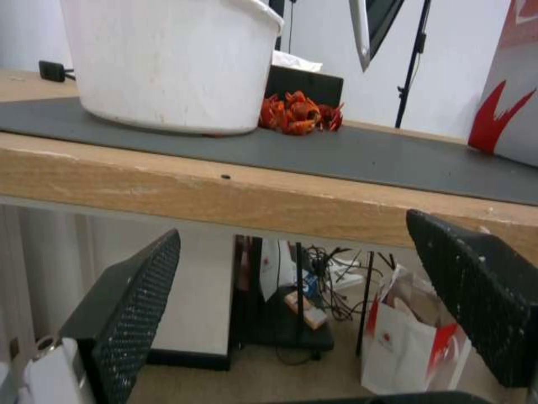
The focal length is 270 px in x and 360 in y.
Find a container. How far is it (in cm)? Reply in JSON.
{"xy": [168, 65], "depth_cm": 21.2}
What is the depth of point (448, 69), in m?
2.656
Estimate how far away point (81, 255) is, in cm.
84.5
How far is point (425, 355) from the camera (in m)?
0.913
